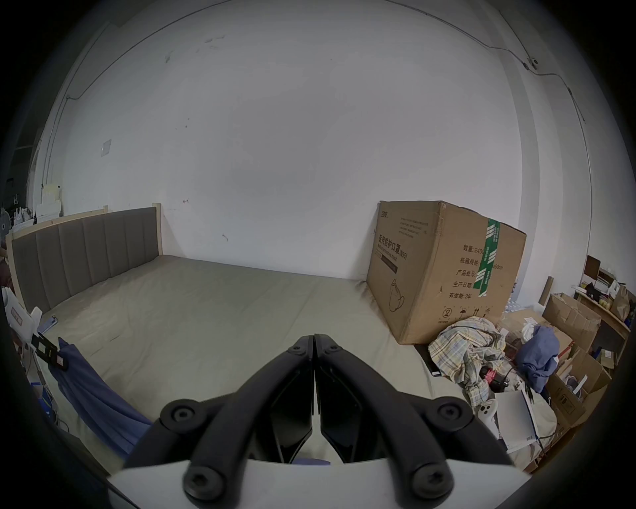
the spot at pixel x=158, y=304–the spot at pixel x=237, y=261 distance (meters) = 0.615
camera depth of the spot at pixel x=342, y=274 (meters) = 1.165
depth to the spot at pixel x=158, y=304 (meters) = 0.564
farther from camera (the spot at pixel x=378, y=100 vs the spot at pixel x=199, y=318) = spot at pixel x=378, y=100
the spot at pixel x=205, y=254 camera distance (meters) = 1.136
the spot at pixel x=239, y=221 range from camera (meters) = 1.081
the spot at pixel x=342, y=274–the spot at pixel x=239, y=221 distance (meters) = 0.713
